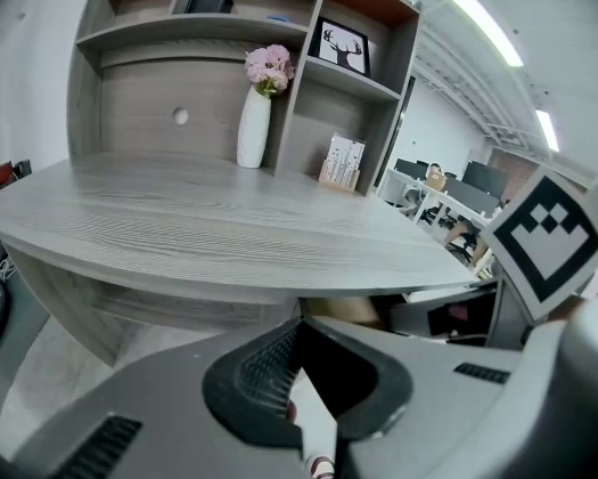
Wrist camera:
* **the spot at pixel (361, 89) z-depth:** 32.8 centimetres
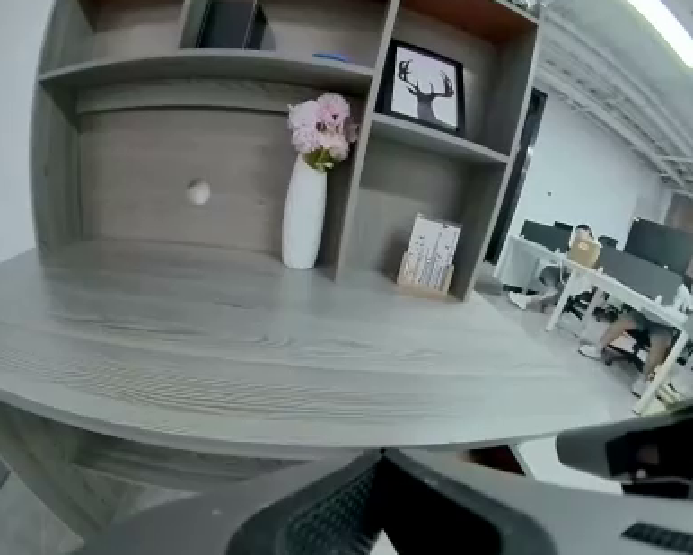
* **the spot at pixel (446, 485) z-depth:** 6.4 centimetres
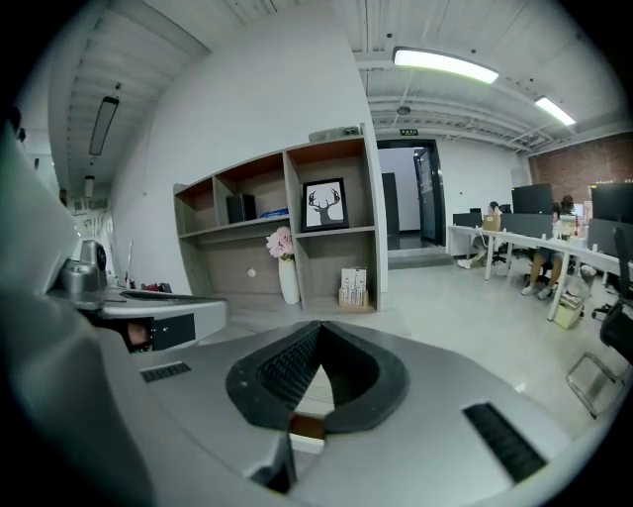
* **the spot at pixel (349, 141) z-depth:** 38.7 centimetres
